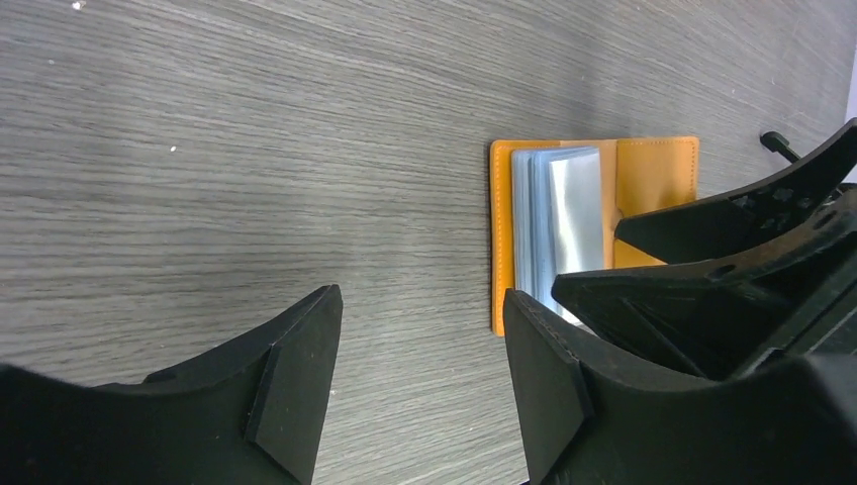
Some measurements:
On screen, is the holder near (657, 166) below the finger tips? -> No.
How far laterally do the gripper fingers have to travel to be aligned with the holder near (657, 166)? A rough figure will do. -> 15 cm to the right.
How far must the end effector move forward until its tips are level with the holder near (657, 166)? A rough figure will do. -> 13 cm.
